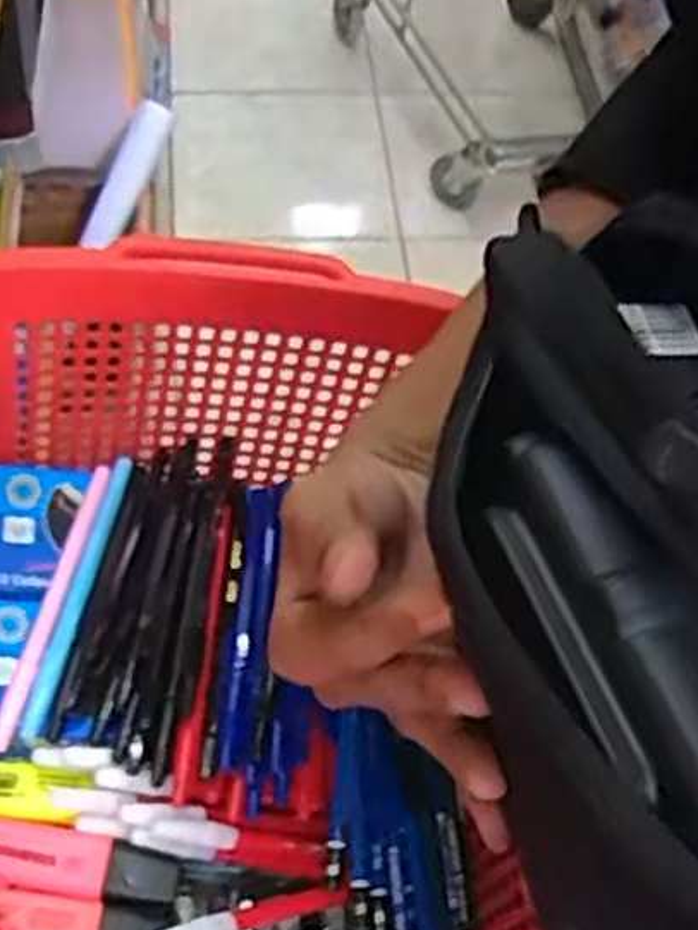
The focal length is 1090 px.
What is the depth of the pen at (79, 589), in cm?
49.2
